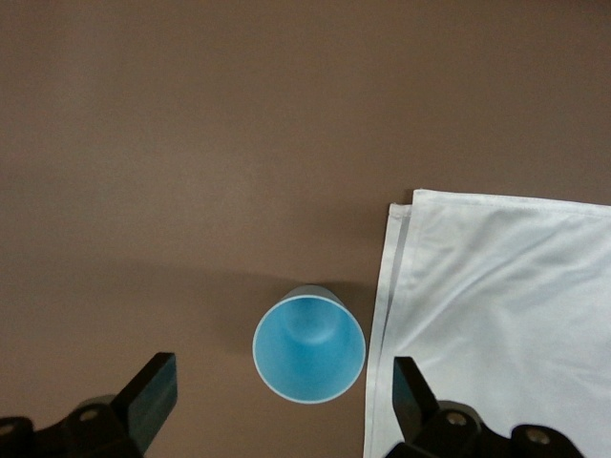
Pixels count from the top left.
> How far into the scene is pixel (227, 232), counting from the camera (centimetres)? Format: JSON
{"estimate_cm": 33.2}
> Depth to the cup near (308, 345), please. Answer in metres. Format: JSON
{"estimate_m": 0.334}
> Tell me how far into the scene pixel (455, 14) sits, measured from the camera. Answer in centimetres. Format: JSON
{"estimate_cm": 31.7}
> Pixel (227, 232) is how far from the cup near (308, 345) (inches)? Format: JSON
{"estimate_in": 5.0}
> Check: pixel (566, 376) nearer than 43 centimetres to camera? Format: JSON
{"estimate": true}
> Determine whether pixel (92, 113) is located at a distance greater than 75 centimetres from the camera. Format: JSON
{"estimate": false}
